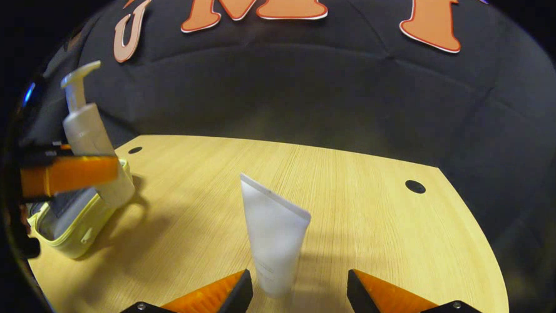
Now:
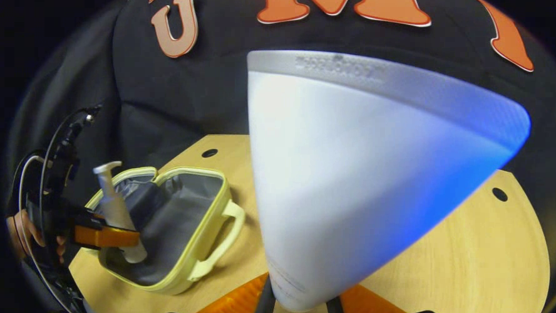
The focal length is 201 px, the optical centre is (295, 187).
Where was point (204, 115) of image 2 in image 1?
[136, 116]
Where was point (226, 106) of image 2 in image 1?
[151, 108]
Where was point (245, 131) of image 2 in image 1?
[169, 132]
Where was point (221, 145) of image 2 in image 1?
[146, 143]
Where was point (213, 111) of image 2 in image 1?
[144, 112]
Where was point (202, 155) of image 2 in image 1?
[129, 151]
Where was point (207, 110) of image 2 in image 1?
[140, 111]
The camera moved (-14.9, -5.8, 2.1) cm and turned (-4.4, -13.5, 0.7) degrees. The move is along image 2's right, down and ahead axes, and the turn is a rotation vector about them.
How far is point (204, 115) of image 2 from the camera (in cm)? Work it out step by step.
Match in image 1: (136, 116)
Lens distortion: too large to triangulate
Estimated depth: about 67.7 cm
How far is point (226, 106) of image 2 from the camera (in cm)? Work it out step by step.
Match in image 1: (151, 108)
Lens distortion: too large to triangulate
Estimated depth: about 60.7 cm
